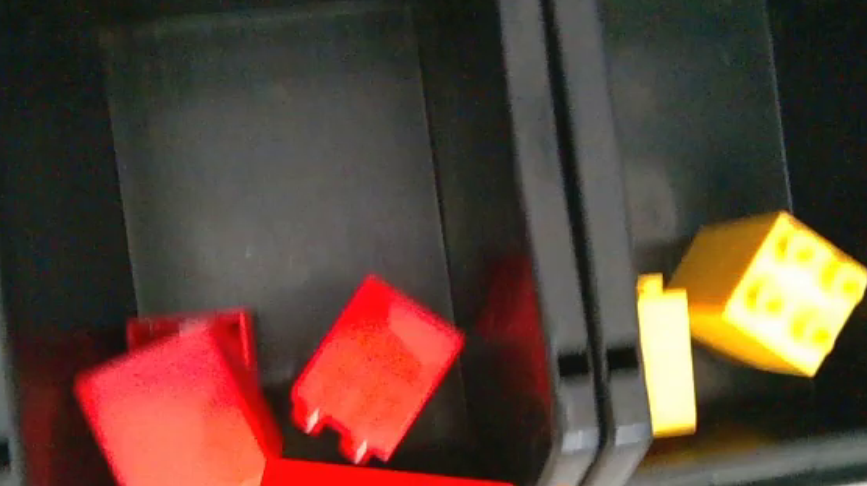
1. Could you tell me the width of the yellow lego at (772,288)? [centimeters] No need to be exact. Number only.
5
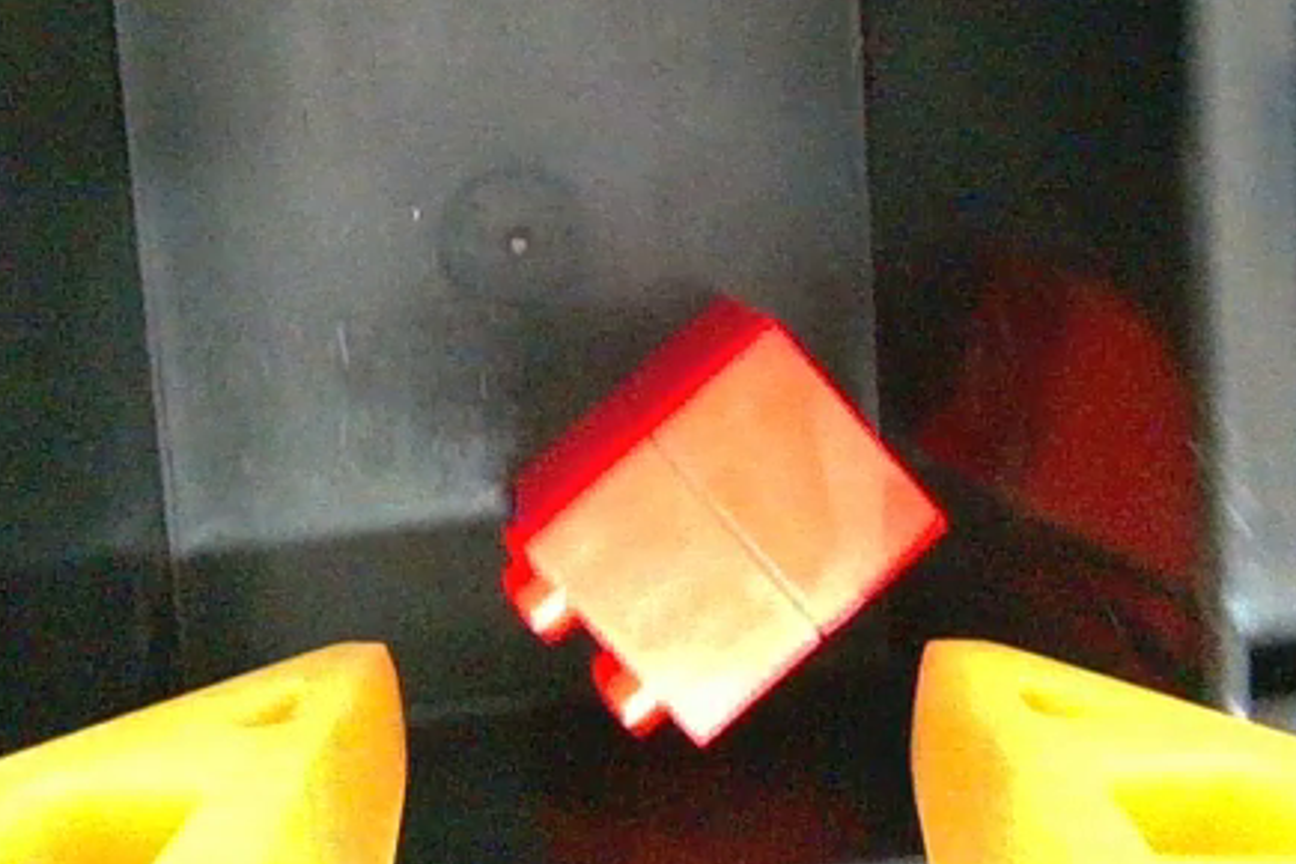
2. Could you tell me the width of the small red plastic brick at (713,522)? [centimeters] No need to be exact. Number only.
4
